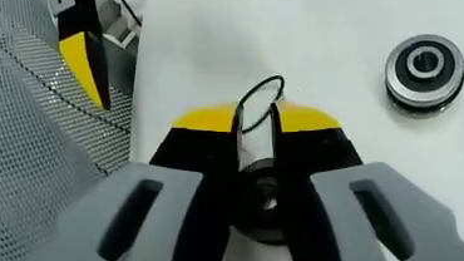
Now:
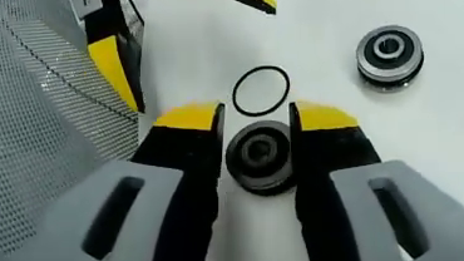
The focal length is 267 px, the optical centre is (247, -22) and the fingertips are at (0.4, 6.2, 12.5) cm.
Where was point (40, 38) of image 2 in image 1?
[22, 46]
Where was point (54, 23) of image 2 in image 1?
[38, 29]
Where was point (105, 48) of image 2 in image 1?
[74, 45]
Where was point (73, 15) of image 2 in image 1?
[50, 16]
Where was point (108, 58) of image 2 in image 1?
[77, 56]
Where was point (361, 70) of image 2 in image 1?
[391, 92]
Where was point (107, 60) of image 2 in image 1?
[76, 58]
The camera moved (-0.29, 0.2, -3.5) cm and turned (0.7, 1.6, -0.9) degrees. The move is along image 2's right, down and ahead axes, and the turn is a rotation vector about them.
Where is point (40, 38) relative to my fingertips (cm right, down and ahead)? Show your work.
Match in image 1: (22, 46)
Lens distortion: too large to triangulate
Estimated depth ≈ 18.8 cm
Right of the camera ≈ -19.3 cm
Down from the camera ≈ 5.6 cm
From the fingertips = (right, down, depth) − fingertips = (-19.3, 5.6, 18.8) − (0.4, 6.2, 12.5) = (-19.7, -0.6, 6.3) cm
Between the fingers? no
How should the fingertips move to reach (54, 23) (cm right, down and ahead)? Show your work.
Match in image 1: (38, 29)
Lens distortion: too large to triangulate
Estimated depth ≈ 21.5 cm
Right of the camera ≈ -19.6 cm
Down from the camera ≈ 4.5 cm
From the fingertips = (right, down, depth) − fingertips = (-19.6, 4.5, 21.5) − (0.4, 6.2, 12.5) = (-20.0, -1.7, 9.0) cm
Between the fingers? no
